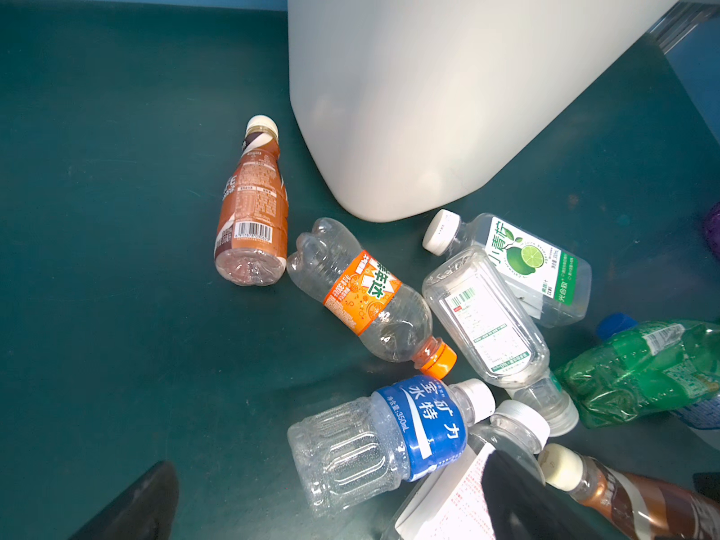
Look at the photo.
**In a coordinate system for this image where y increases upward, would the brown bottle @ x=650, y=509 get a higher y value than the orange cap @ x=440, y=362?**
no

**If the robot grabbed the orange cap @ x=440, y=362 when it meant to grab the brown bottle @ x=650, y=509, did it err to the left or right?**
left

**Seen from the camera, does reaching the brown bottle @ x=650, y=509 from its left put the hand between the orange cap @ x=440, y=362 and the brown bottle @ x=650, y=509?**
yes

**For someone looking through this camera's viewfinder, is the white-capped bottle @ x=548, y=276 on their right or left?**
right

